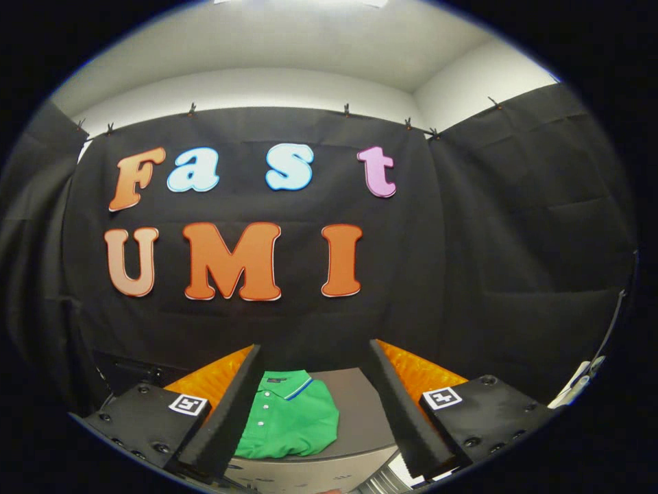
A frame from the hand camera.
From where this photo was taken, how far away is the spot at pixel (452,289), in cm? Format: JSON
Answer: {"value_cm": 110.9}
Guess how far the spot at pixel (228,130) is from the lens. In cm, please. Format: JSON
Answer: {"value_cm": 93.5}
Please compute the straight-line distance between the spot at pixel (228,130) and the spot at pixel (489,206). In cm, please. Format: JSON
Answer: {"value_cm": 141.4}
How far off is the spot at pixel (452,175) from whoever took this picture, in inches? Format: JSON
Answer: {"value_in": 45.3}
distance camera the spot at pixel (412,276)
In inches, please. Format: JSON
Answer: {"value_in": 43.0}
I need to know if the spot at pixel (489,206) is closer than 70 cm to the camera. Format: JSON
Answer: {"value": false}
